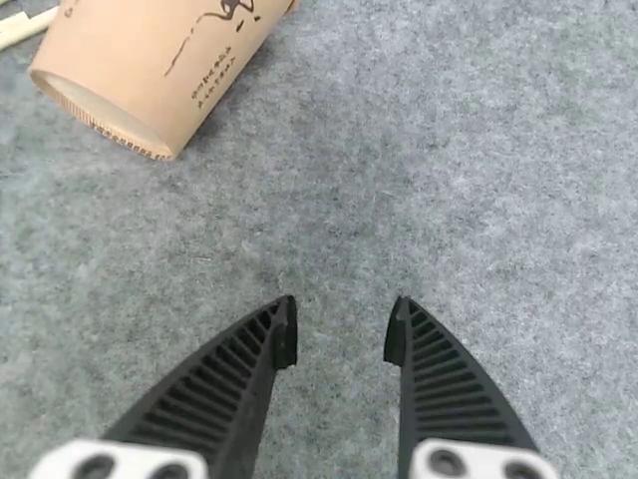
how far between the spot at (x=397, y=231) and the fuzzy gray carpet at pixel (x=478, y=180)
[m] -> About 0.046 m, straight-line.
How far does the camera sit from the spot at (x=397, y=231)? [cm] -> The spot at (x=397, y=231) sits about 18.8 cm away.
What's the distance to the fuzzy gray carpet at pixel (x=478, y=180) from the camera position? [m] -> I'd estimate 0.200 m.
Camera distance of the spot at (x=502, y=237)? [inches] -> About 7.5 in.
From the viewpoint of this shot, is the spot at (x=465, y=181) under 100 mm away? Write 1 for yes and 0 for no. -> 0
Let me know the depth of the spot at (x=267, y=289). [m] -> Close to 0.175 m.
